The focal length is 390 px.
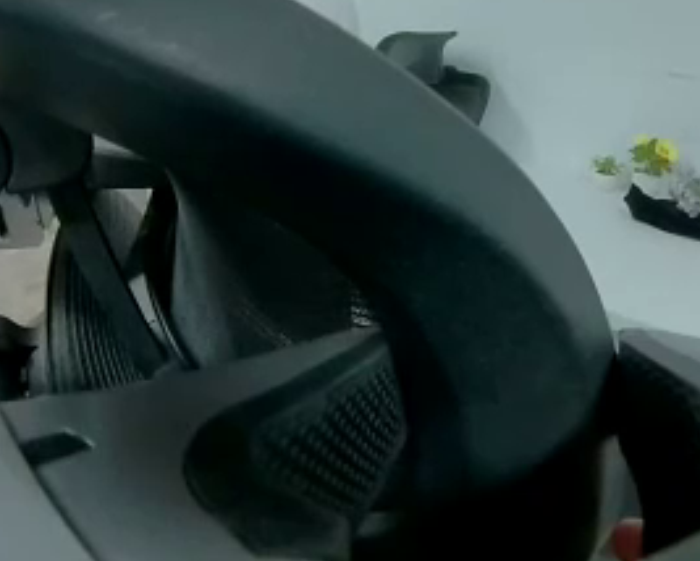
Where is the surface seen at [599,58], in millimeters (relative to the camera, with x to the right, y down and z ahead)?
(634, -557, 789)

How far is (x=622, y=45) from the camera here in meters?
0.722

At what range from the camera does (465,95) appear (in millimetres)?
1058

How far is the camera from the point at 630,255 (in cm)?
56.2

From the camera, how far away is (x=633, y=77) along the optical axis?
2.413ft

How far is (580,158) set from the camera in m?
0.940

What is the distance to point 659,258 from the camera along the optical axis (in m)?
0.541

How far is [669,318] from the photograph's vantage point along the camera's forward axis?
41.1cm

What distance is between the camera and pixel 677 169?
0.670m

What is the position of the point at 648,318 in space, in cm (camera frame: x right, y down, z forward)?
(35.3, 7.3, 41.9)

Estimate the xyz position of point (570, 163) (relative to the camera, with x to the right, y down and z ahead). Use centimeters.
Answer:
(60.7, -30.2, 97.3)

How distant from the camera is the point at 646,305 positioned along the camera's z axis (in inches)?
17.47
